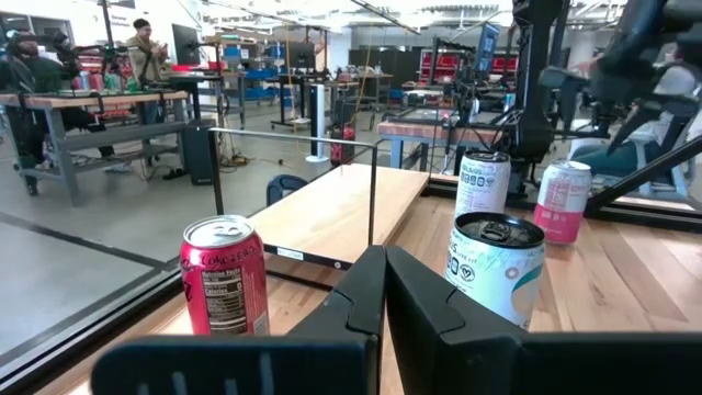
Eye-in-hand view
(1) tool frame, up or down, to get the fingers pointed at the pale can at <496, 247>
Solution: down
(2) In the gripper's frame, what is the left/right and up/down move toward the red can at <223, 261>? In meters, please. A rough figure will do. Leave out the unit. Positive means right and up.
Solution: (-0.11, -0.08)
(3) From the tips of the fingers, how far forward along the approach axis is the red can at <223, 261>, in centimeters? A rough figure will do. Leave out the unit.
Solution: 14
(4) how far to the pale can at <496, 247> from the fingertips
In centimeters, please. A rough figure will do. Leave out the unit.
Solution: 12
